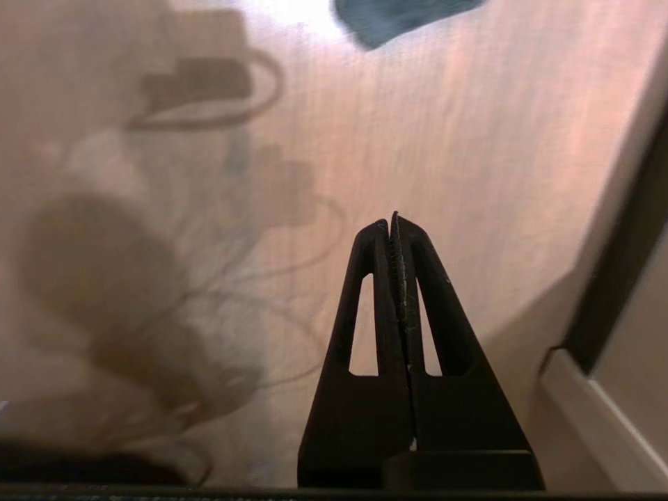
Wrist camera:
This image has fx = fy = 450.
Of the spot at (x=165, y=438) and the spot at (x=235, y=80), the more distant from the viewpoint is the spot at (x=165, y=438).
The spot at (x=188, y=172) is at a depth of 34.5 centimetres.
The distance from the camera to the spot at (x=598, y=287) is 49.3 centimetres.
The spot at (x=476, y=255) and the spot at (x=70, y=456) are 47.8 centimetres apart.
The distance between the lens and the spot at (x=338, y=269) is 42.5 centimetres.
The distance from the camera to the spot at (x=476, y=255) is 45.0 centimetres.
